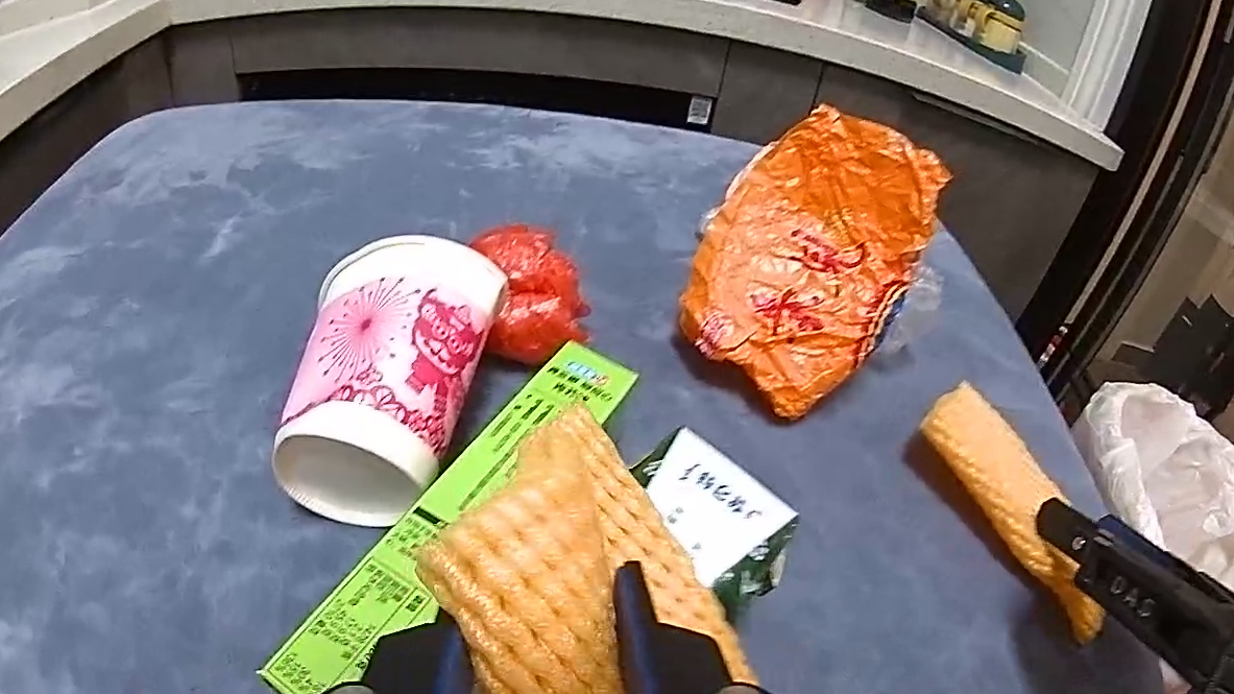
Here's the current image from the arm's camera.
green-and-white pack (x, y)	<724, 506>
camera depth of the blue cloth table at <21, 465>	8.0 inches
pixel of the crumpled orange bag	<813, 255>
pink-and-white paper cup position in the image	<387, 381>
